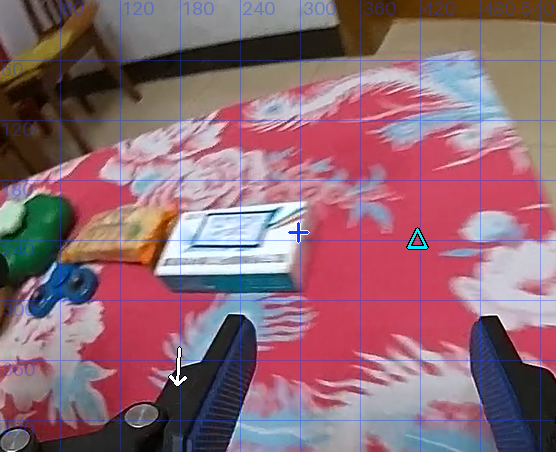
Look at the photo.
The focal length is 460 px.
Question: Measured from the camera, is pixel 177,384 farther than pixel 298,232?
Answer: No.

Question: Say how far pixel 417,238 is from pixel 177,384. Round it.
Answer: Around 0.18 meters.

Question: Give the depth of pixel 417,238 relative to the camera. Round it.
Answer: Around 0.24 meters.

